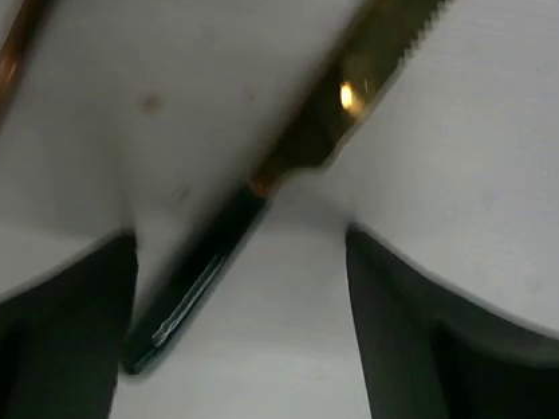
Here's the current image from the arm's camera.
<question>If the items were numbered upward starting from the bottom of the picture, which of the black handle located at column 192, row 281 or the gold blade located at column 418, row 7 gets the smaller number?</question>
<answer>The black handle</answer>
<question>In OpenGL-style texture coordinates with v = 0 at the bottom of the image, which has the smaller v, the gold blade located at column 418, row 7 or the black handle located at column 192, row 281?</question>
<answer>The black handle</answer>
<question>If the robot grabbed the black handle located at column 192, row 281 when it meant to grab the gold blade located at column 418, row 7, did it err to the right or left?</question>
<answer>Left</answer>
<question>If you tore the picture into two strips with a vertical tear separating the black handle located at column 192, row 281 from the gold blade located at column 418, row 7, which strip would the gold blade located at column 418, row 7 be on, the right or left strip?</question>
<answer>Right</answer>
